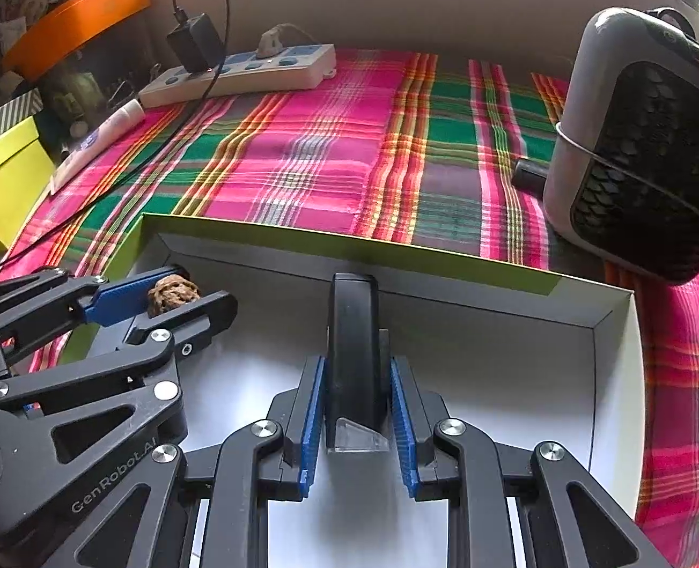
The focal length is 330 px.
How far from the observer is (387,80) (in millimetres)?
275

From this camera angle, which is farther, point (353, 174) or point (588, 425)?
point (353, 174)

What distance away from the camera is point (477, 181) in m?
0.185

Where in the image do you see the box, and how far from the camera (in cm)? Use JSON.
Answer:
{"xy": [613, 377], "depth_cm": 10.0}

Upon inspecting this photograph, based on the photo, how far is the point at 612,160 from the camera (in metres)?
0.099

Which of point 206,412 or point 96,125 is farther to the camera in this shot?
point 96,125

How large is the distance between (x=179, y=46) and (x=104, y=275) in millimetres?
297

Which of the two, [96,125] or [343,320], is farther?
[96,125]

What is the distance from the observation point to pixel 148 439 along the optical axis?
0.219 feet

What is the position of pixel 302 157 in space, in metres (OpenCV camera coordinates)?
(-0.032, -0.087, 0.213)

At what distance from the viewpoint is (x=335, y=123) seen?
23.5cm

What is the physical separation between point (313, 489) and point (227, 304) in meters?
0.084

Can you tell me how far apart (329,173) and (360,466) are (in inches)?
6.51

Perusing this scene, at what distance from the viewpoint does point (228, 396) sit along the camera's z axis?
0.131 meters

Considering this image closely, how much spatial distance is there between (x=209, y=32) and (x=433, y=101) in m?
0.266

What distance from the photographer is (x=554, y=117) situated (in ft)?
0.754

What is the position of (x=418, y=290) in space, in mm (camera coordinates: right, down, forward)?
(30, 3, 140)

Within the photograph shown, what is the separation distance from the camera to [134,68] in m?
0.363
